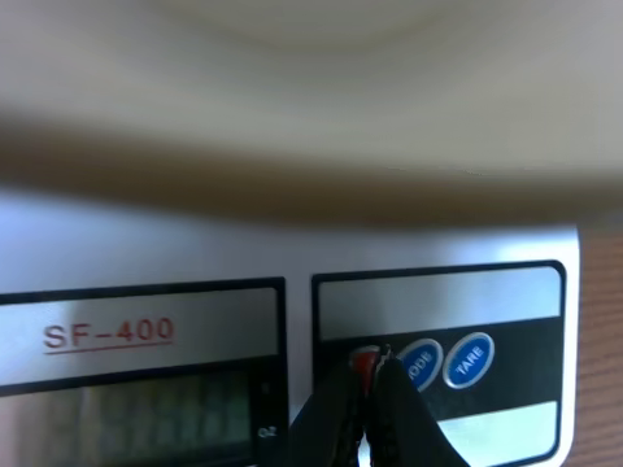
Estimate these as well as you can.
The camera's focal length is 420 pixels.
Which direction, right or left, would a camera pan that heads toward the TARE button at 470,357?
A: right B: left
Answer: A
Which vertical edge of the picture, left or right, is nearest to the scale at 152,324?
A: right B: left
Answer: B
